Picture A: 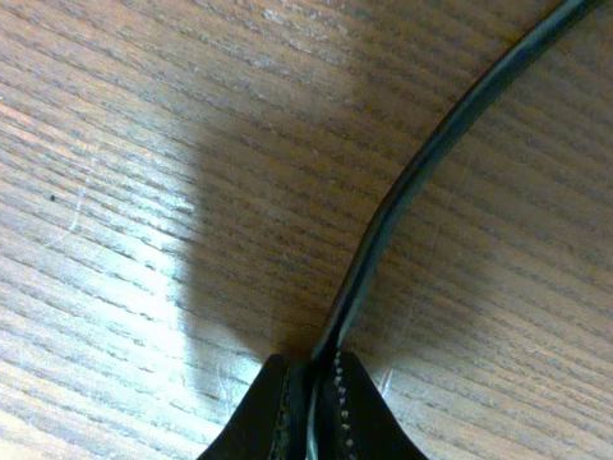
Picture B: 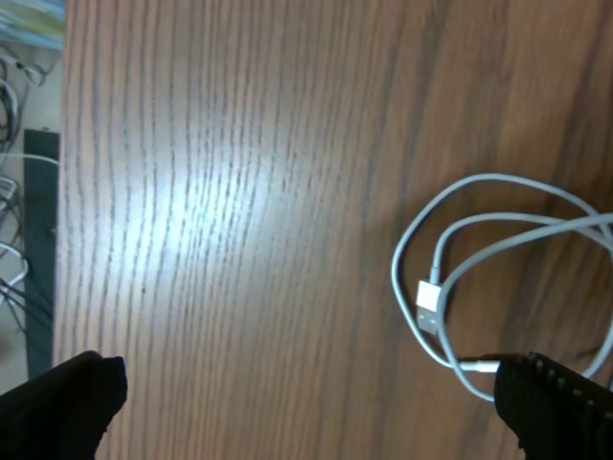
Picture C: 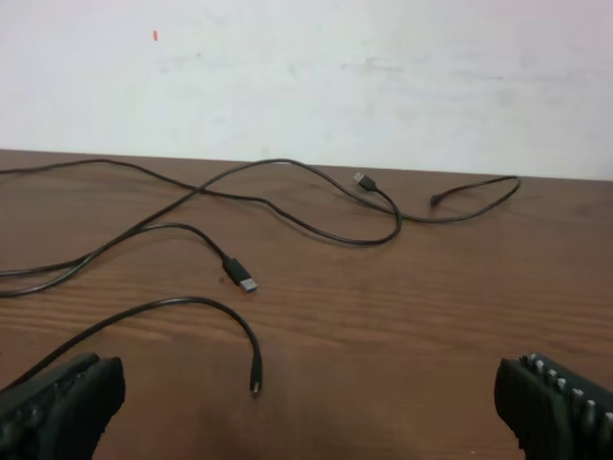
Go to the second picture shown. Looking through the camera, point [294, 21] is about 202 millimeters away.
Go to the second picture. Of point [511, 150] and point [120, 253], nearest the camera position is point [511, 150].
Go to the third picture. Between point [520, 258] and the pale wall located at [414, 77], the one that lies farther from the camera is the pale wall located at [414, 77].
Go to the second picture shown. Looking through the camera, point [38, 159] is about 1178 millimeters away.
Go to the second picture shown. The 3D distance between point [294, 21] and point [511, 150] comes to 121 millimeters.
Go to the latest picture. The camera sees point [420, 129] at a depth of 589 millimeters.
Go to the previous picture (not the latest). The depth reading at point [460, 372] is 212 millimeters.
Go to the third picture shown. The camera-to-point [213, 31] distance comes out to 532 millimeters.
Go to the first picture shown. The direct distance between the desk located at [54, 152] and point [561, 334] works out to 113 millimeters.
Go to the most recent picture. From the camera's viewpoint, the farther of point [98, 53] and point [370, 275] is point [98, 53].
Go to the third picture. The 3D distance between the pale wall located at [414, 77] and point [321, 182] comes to 188 millimeters.
